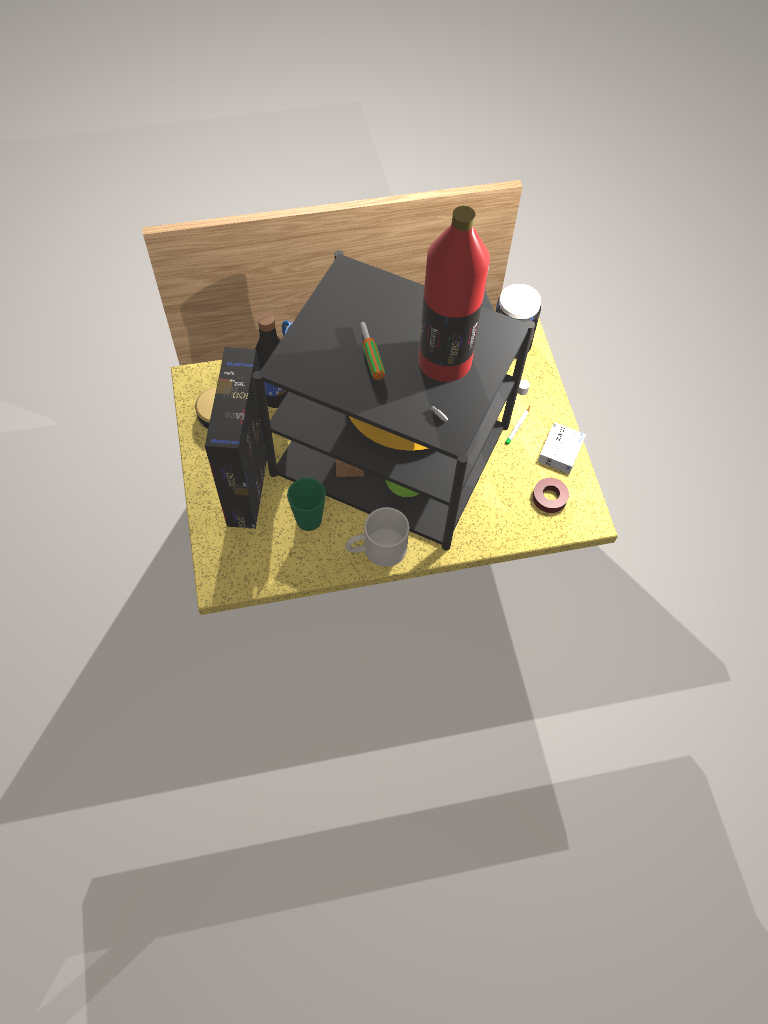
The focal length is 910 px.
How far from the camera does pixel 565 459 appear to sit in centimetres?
172.7

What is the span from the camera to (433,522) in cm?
167.5

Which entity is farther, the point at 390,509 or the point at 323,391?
the point at 390,509

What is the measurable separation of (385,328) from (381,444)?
0.193m

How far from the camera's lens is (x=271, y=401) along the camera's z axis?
5.851 feet

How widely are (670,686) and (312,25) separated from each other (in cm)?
292.8

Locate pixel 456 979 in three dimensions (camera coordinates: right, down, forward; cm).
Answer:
(16.3, 105.4, 205.9)

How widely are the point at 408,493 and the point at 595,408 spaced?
52.78 inches

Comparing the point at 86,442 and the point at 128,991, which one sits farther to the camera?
the point at 86,442

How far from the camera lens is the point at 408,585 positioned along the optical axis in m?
2.517

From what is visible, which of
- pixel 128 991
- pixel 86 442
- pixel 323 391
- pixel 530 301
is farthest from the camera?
pixel 86 442

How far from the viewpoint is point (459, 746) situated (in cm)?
230.9

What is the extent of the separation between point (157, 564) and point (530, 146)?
81.68 inches

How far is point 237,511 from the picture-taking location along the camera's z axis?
1618mm

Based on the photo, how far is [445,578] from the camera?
2530 mm

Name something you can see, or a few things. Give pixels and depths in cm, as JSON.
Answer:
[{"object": "box", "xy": [561, 448], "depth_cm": 173.9}]

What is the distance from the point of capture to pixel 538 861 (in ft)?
7.162

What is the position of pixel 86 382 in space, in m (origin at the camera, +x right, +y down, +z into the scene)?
(-0.918, -0.400, 2.817)
